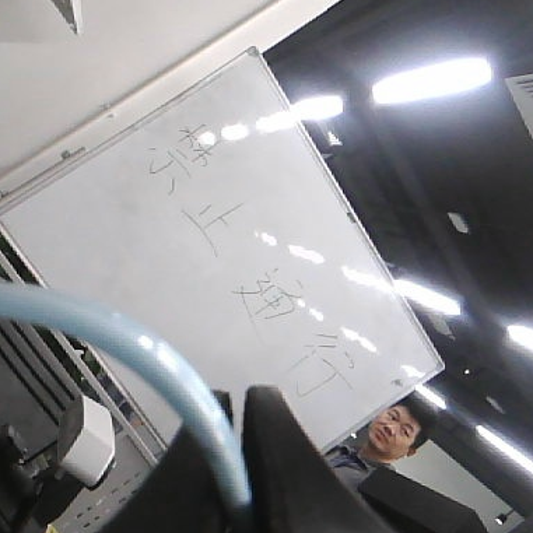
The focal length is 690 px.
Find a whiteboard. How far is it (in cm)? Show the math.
Location: (227, 276)
Endpoints: (124, 131), (321, 448)
Apparent size = √((321 − 124)² + (448 − 131)²) = 373 px
Physical size ≈ 112.7 cm
Depth = focal length × physical size / apparent size = 690 × 112.7 / 373 = 208.5 cm
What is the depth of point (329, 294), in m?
2.098
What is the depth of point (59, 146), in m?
2.191
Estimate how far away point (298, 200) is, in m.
2.039
